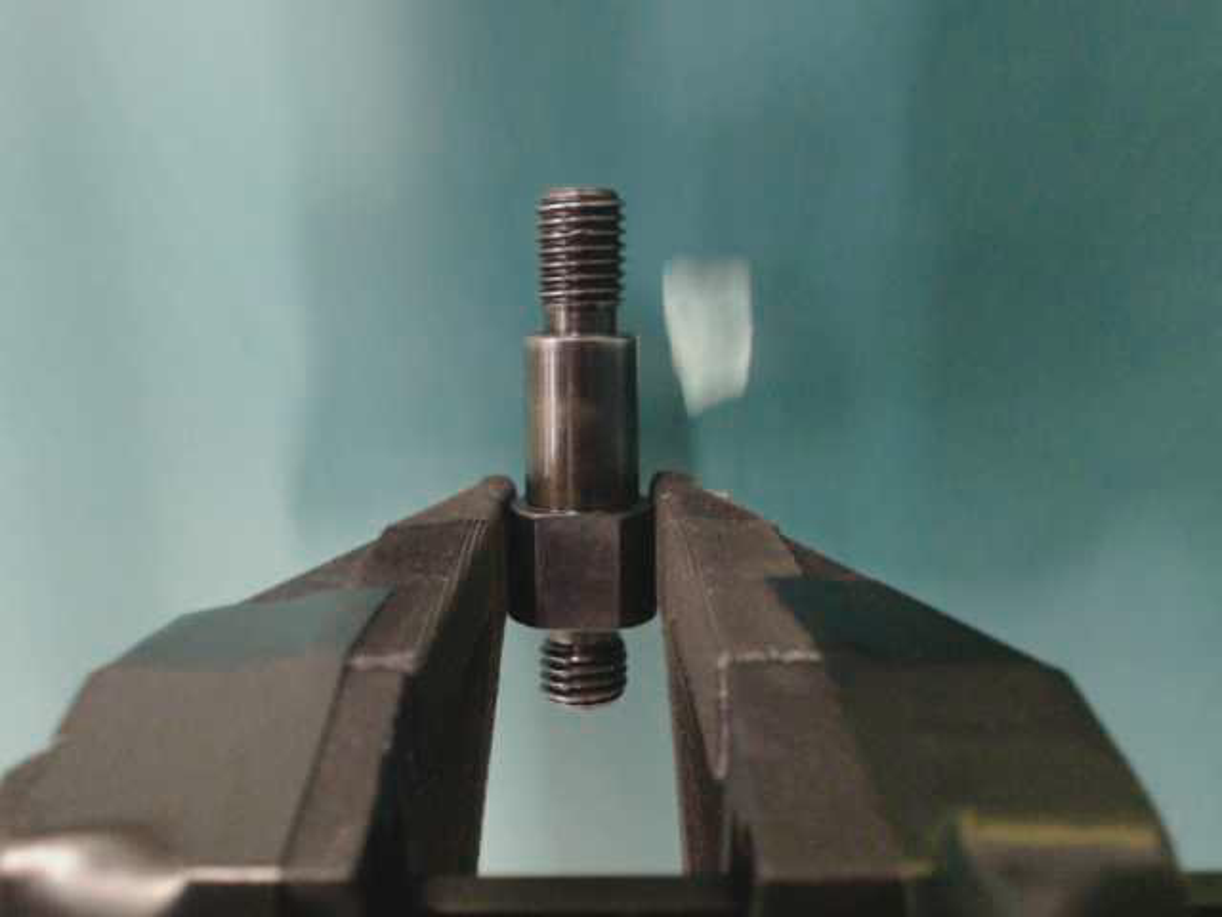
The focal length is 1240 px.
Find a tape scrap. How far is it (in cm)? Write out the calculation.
Position in the image: (709, 329)
Edges: (705, 260), (714, 405)
Size in the image = √((714 - 705)² + (405 - 260)²) = 145 px
Physical size ≈ 2.1 cm
Distance from the camera = focal length × physical size / size in the image = 1240 × 2.1 / 145 = 18.0 cm
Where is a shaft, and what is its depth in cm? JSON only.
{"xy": [583, 411], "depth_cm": 15.4}
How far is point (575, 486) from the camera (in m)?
0.15
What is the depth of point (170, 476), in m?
0.19
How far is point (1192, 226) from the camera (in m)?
0.17
